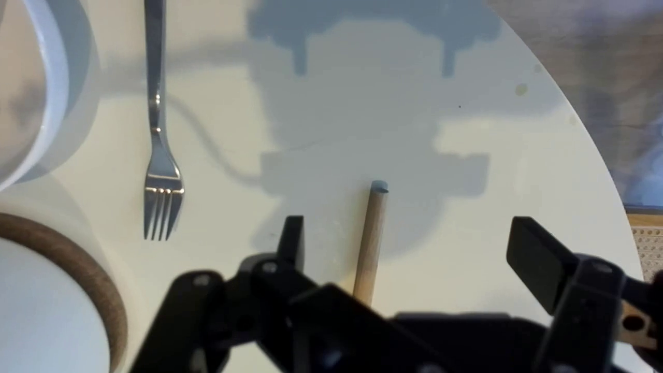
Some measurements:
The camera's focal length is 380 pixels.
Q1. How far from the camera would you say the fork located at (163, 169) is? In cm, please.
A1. About 27.1 cm.

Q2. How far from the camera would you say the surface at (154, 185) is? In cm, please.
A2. About 27.4 cm.

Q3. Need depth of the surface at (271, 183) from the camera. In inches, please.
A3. About 11.0 in.

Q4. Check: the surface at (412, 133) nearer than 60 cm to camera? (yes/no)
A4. Yes.

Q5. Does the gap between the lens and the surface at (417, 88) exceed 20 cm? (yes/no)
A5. Yes.

